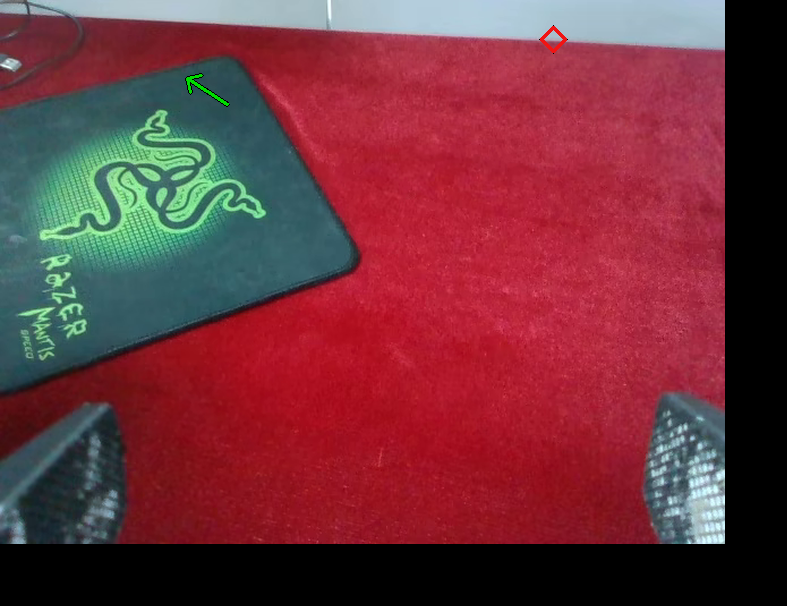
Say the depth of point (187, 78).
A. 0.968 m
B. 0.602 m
B
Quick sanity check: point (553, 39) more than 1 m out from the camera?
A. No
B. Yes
A
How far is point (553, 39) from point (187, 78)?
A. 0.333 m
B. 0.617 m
A
